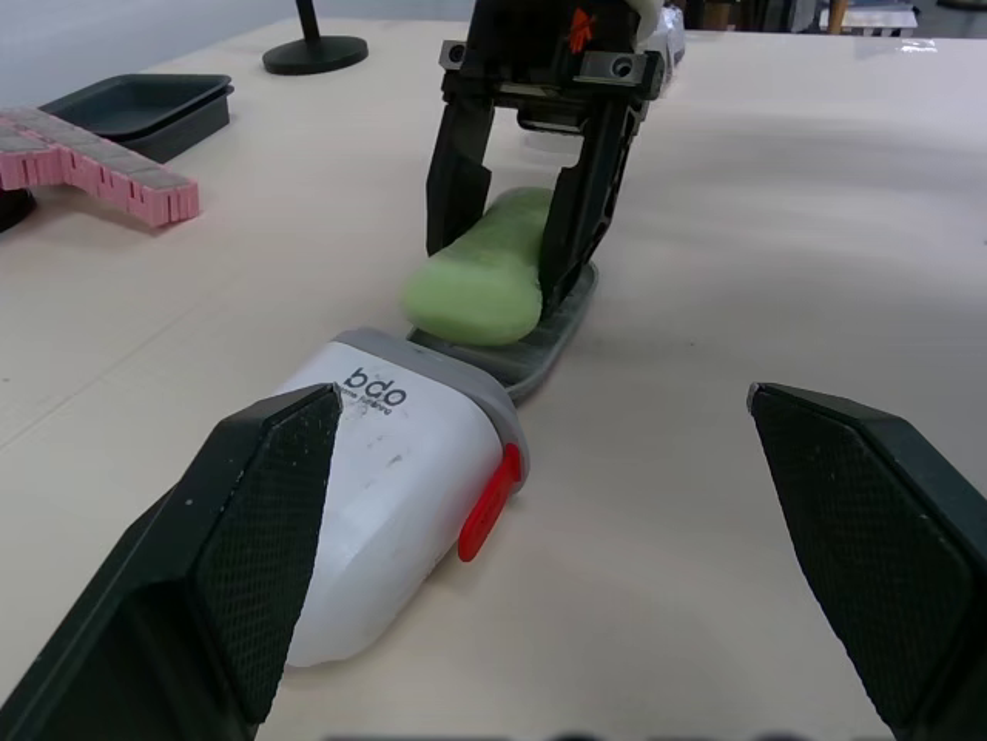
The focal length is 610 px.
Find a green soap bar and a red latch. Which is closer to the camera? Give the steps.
Green soap bar: pixel (474, 294), depth: about 18.3 cm
Red latch: pixel (481, 521), depth: about 14.6 cm
Compare the depths: 14.6 < 18.3
Closer: red latch
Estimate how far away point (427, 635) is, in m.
0.138
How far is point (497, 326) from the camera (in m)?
0.183
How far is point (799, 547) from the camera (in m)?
0.088
